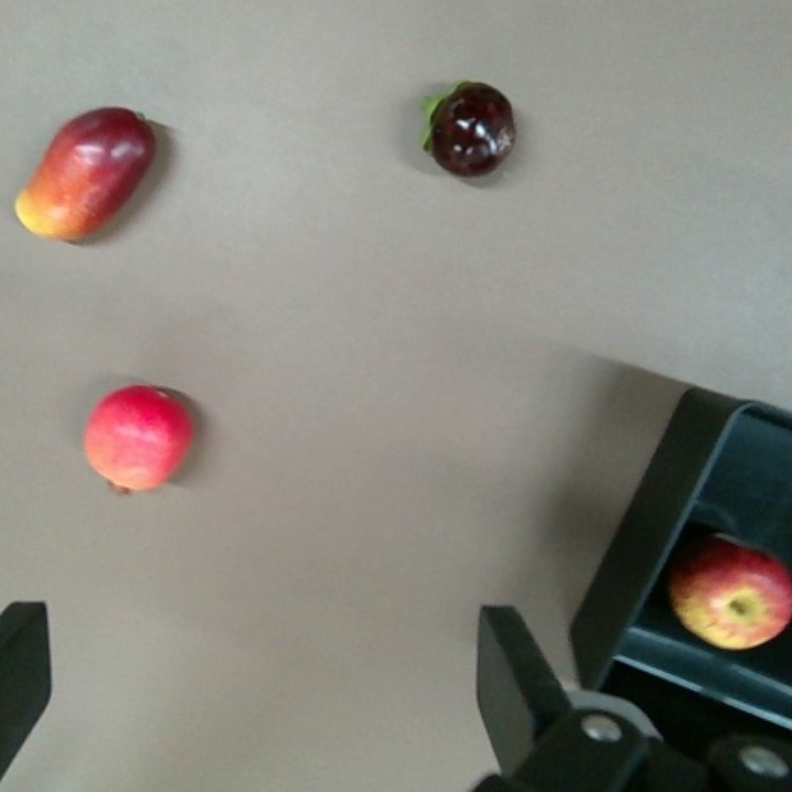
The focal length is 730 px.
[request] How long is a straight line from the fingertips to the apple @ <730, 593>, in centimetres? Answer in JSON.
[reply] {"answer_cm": 44.4}
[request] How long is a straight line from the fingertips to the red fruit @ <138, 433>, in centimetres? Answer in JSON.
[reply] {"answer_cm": 38.9}
